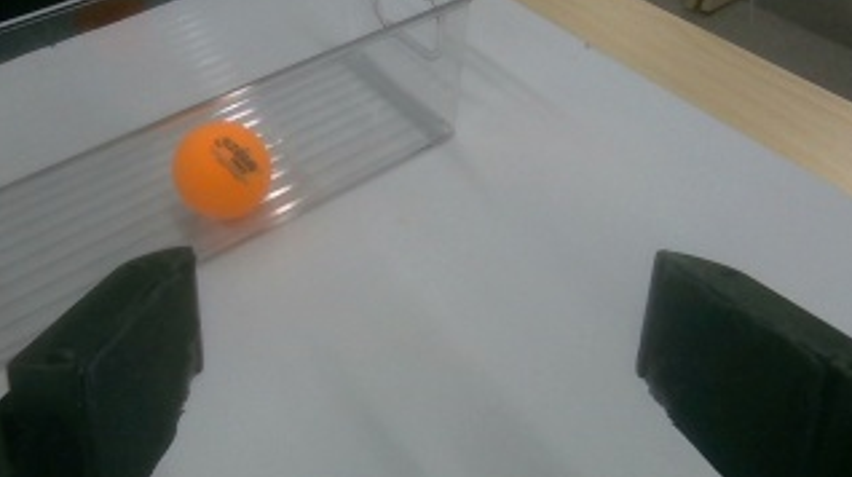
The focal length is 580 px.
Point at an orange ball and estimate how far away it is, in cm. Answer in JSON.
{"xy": [223, 162], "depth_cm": 22.5}
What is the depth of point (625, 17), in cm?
38.3
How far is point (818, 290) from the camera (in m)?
0.223
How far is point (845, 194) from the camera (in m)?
0.254
